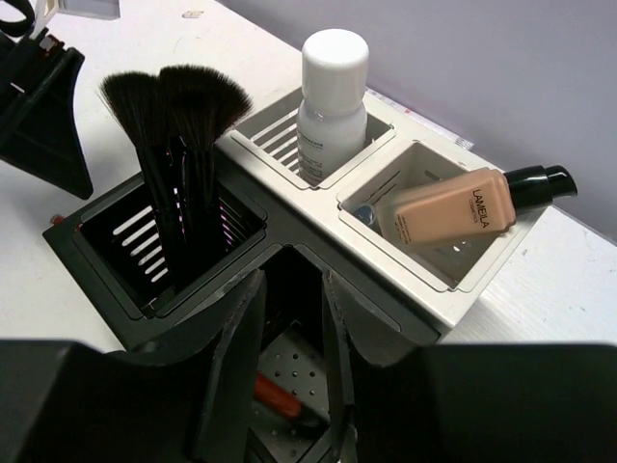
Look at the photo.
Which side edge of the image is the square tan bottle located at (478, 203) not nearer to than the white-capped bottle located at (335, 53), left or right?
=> left
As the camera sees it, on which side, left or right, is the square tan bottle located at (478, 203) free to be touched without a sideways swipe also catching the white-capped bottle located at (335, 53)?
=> right
